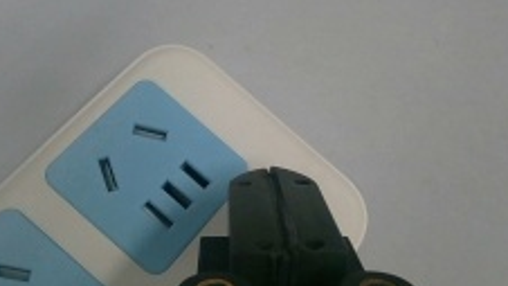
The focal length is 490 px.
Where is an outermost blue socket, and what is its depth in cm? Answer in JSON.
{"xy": [142, 174], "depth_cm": 11.1}
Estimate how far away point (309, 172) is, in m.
0.120
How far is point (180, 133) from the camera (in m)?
0.116
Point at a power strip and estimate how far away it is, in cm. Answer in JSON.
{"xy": [55, 271], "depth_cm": 10.1}
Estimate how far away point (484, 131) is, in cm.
16.7
